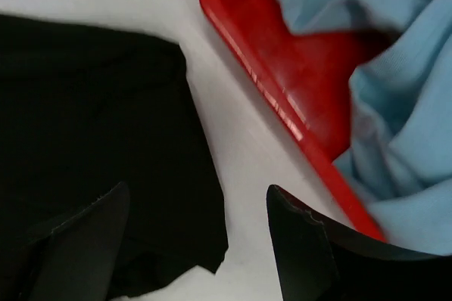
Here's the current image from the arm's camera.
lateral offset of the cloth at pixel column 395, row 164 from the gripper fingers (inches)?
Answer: Right 5.6 in.
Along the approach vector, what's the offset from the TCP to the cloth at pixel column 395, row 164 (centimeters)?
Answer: Roughly 5.2 cm.
